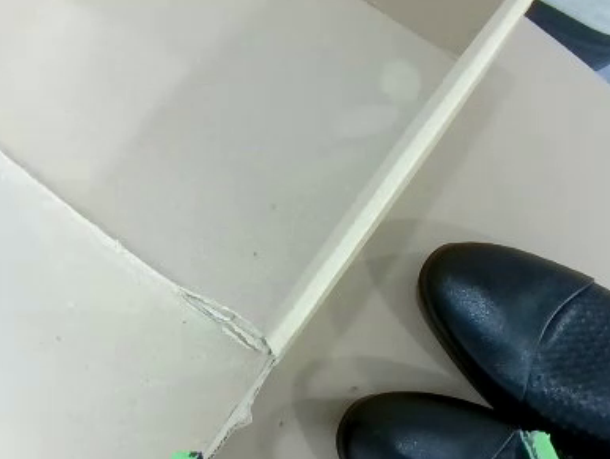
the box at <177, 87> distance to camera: 0.313 metres.
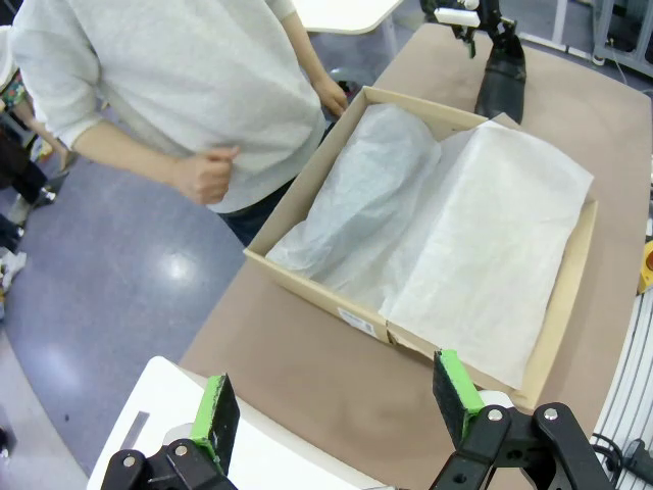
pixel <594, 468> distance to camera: 0.063 metres.
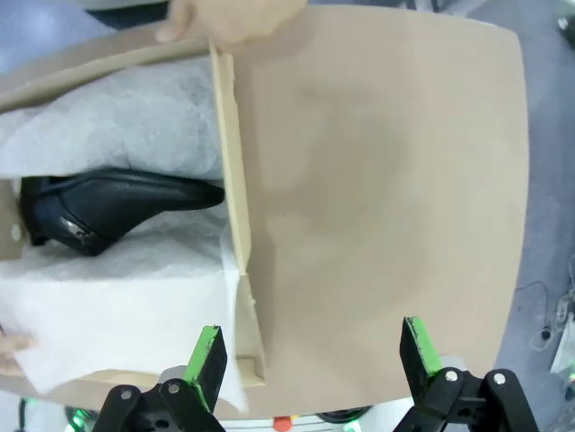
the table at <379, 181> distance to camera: 0.399 metres.
